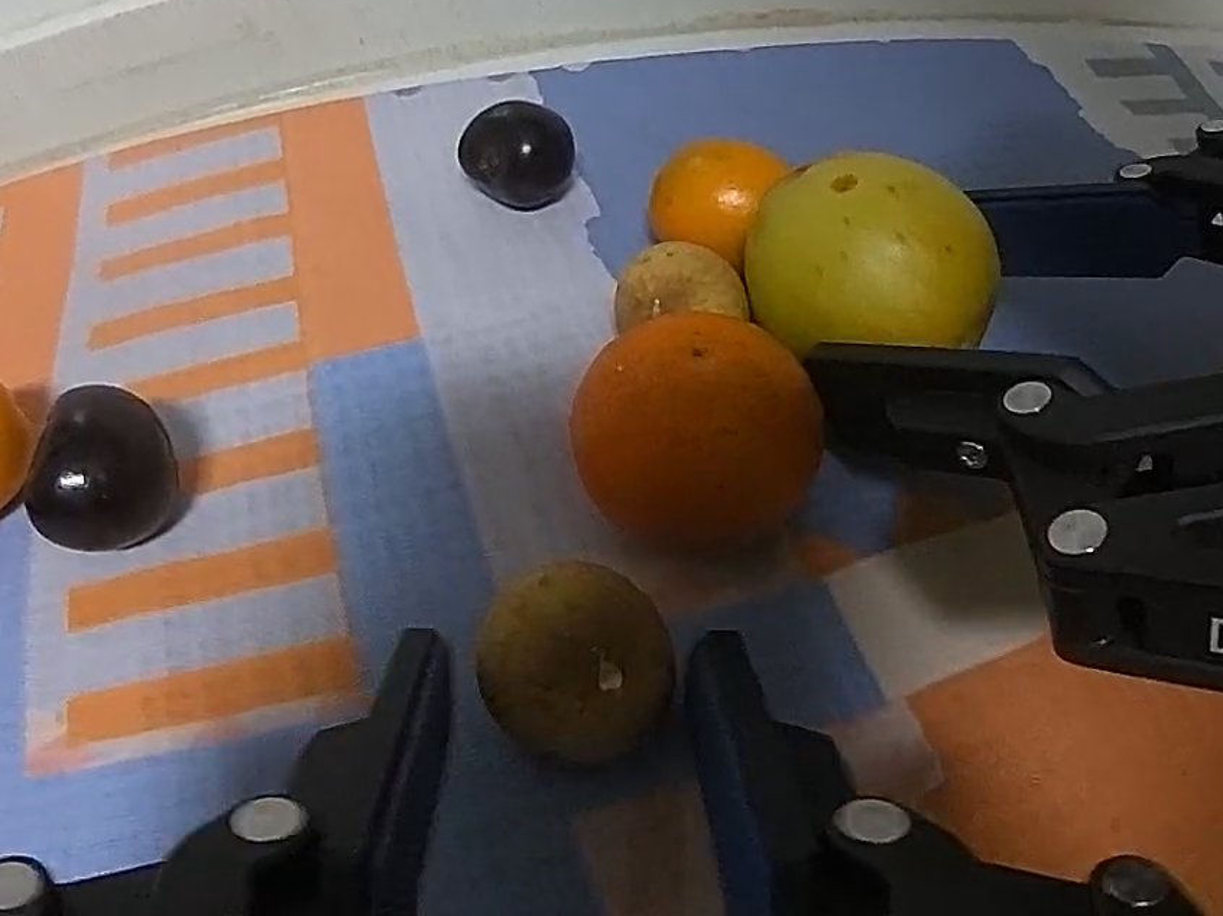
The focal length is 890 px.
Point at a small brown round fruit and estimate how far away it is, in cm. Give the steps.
Position in the image: (574, 658)
Edge pixels: (480, 630), (671, 693)
Size in the image = √((671 - 480)² + (693 - 630)²) = 201 px
Physical size ≈ 2.7 cm
Distance = focal length · physical size / size in the image = 890 · 2.7 / 201 = 12.0 cm
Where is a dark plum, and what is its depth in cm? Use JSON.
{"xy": [100, 487], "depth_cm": 13.6}
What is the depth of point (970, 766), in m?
0.12
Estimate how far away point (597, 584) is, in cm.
11.8
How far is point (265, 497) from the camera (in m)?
0.16
